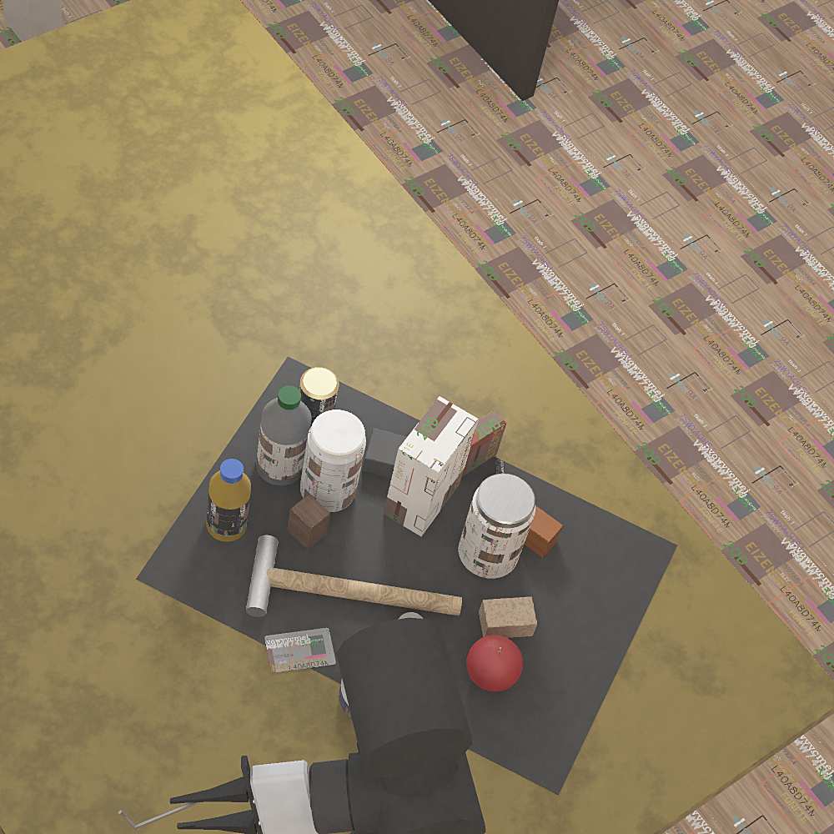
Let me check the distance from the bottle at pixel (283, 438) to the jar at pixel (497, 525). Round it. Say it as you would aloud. one foot
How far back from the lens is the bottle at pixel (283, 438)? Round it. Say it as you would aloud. eight feet
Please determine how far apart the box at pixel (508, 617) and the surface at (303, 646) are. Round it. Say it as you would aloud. one foot
